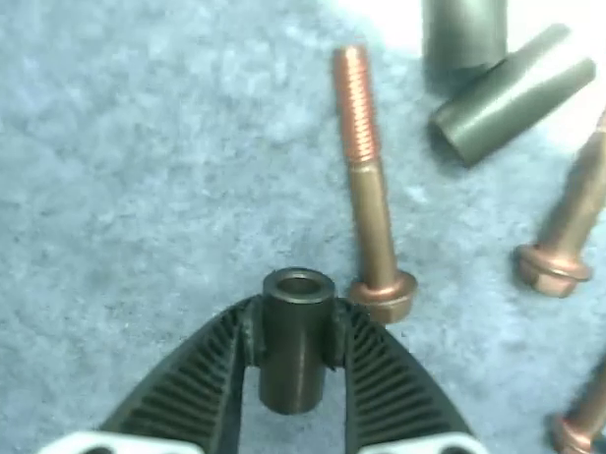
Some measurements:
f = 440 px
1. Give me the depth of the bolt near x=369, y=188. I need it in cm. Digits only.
11.4
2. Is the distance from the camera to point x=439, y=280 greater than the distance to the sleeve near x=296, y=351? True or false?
True
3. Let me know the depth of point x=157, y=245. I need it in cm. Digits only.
13.4
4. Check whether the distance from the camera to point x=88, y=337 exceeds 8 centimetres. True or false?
True
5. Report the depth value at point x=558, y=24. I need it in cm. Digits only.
9.4
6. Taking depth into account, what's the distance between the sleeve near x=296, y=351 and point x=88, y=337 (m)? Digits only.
0.079
